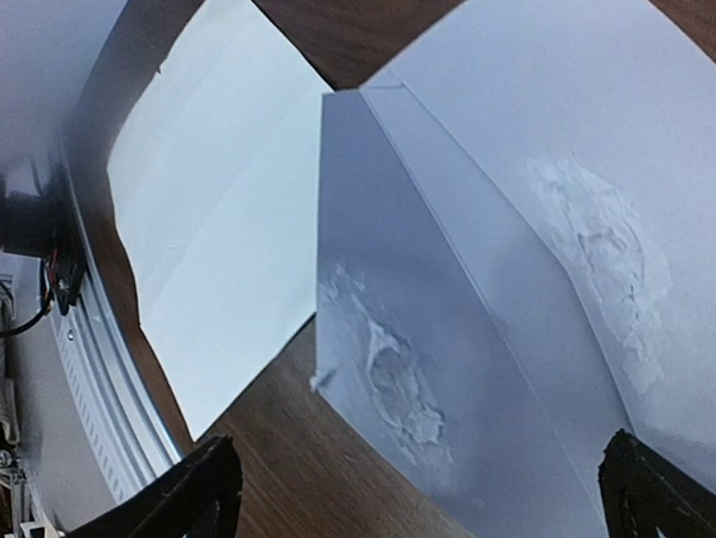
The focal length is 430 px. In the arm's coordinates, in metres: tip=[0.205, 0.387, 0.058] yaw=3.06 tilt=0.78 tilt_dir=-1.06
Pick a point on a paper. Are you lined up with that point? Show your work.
Paper: at (512, 267)
Where the gripper would land if lowered vertically: (486, 430)
Offset right in the image ~ 0.010 m
Offset up in the image ~ 0.052 m
Image right, in the arm's axes = (cos(yaw), sin(yaw)) = (cos(3.06), sin(3.06)) = (-0.997, 0.082)
Image up, in the arm's axes = (-sin(yaw), cos(yaw)) = (-0.082, -0.997)
Move = offset right * image right + offset up * image up = 0.010 * (-0.997, 0.082) + 0.052 * (-0.082, -0.997) = (-0.014, -0.051) m
New position = tip + move = (0.205, 0.387) + (-0.014, -0.051) = (0.191, 0.336) m
Distance to move = sqrt((-0.014)**2 + (-0.051)**2) = 0.053 m
Lined up (within 0.02 m)? 0.053 >= 0.02, so no
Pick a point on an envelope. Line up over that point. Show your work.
Envelope: at (212, 215)
Where the gripper would land if lowered vertically: (486, 430)
Offset right in the image ~ -0.145 m
Offset up in the image ~ 0.091 m
Image right, in the arm's axes = (cos(yaw), sin(yaw)) = (cos(3.06), sin(3.06)) = (-0.997, 0.082)
Image up, in the arm's axes = (-sin(yaw), cos(yaw)) = (-0.082, -0.997)
Move = offset right * image right + offset up * image up = -0.145 * (-0.997, 0.082) + 0.091 * (-0.082, -0.997) = (0.137, -0.103) m
New position = tip + move = (0.205, 0.387) + (0.137, -0.103) = (0.342, 0.284) m
Distance to move = sqrt(0.137**2 + (-0.103)**2) = 0.171 m
Lined up before the move (within 0.02 m)? 0.171 >= 0.02, so no
